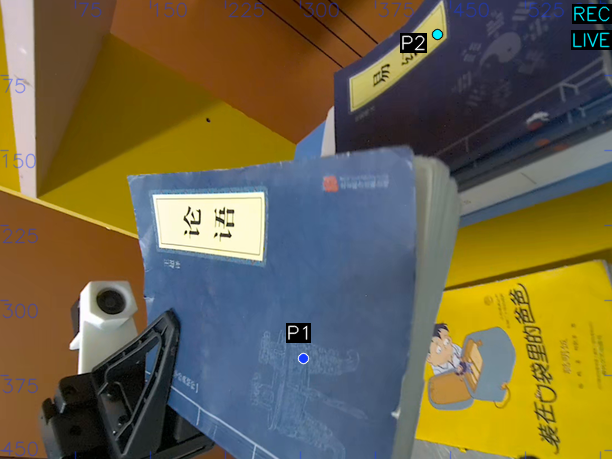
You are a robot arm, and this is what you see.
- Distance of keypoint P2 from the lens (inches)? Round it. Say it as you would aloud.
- Ten inches.
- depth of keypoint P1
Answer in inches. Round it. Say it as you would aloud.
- Six inches.
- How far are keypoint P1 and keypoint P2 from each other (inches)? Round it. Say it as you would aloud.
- Eight inches.
